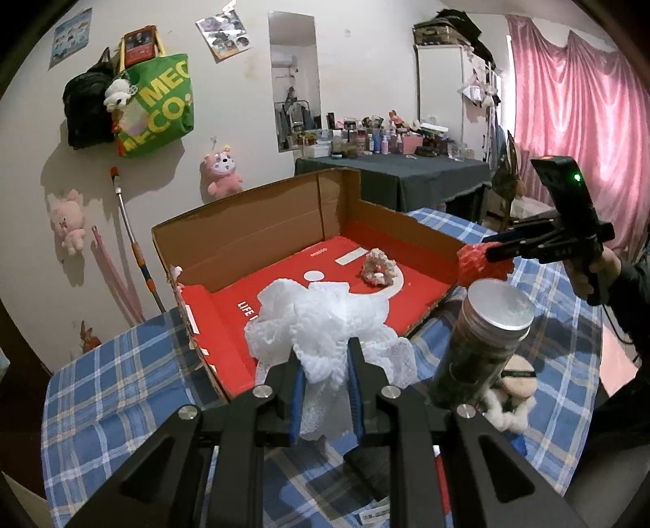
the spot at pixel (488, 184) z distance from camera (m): 1.47
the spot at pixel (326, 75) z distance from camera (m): 1.07
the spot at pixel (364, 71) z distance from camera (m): 1.19
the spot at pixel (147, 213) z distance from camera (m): 0.87
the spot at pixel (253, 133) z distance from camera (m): 1.03
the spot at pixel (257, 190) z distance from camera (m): 0.35
